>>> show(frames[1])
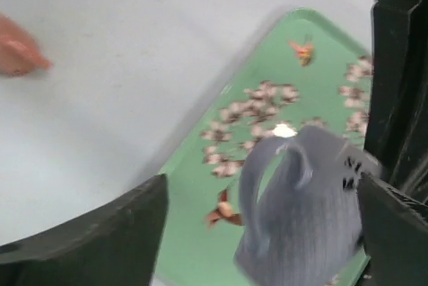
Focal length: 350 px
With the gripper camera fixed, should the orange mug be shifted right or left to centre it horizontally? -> right
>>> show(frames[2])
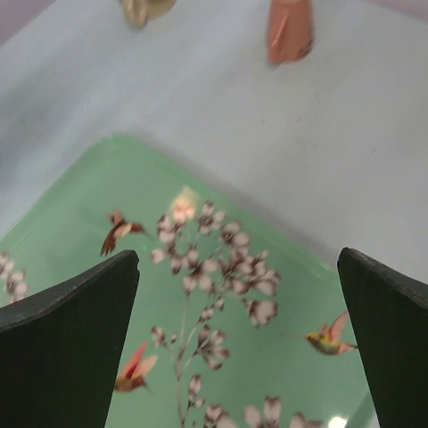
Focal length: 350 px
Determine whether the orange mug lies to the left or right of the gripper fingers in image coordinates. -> right
